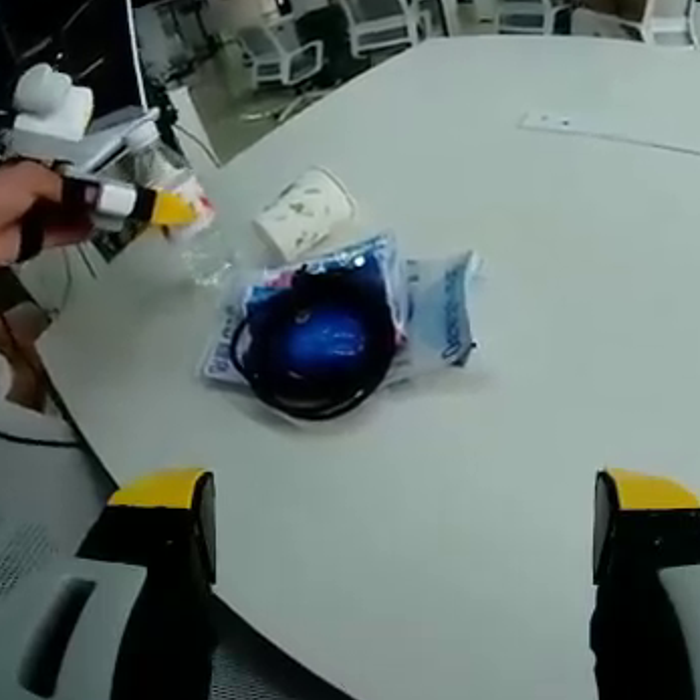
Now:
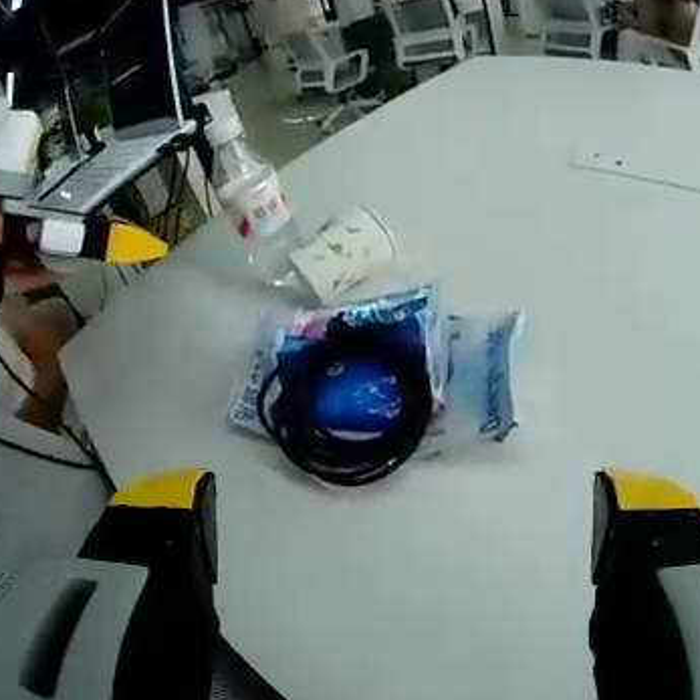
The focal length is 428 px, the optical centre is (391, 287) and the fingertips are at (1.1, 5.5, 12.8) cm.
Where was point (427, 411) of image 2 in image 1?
[391, 344]
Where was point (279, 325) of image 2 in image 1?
[247, 281]
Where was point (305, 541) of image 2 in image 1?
[282, 480]
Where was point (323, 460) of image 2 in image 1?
[293, 397]
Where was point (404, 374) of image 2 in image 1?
[367, 315]
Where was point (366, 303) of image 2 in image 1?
[328, 256]
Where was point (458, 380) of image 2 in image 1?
[419, 316]
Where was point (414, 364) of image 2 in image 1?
[376, 302]
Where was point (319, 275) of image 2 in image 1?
[283, 234]
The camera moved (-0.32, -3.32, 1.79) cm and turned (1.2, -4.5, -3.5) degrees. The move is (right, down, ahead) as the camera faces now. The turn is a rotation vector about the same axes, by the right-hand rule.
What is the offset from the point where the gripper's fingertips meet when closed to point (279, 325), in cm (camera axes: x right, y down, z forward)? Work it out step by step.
Match in image 1: (247, 281)
Lens distortion: small
Corrected for the turn = (247, 281) rotated by (-1.2, 4.5, 3.5) degrees = (284, 282)
Shift in y = 282 - 325 = -43 px
Pixels from centre = 282 - 287 = -5 px
Depth = (focal length · move down - pixels from centre · move ahead) / shift = (428 · (-3.32) - (-5) · 1.79) / (-43) = (-1420.96 - (-8.95)) / (-43) = -1412.01 / (-43) = 32.8 cm
Right of the camera ≈ -8.8 cm
Down from the camera ≈ 3.0 cm
From the fingertips = (right, down, depth) - fingertips = (-8.8, 3.0, 32.8) - (1.1, 5.5, 12.8) = (-9.9, -2.5, 20.0) cm
Would the fingertips close on that exact spot? no
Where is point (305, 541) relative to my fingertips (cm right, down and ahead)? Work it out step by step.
Match in image 1: (282, 480)
Lens distortion: too large to triangulate
Depth by eye ≈ 21.8 cm
Right of the camera ≈ -5.1 cm
Down from the camera ≈ 15.1 cm
From the fingertips = (right, down, depth) - fingertips = (-5.1, 15.1, 21.8) - (1.1, 5.5, 12.8) = (-6.2, 9.6, 9.0) cm
Would the fingertips close on that exact spot? no
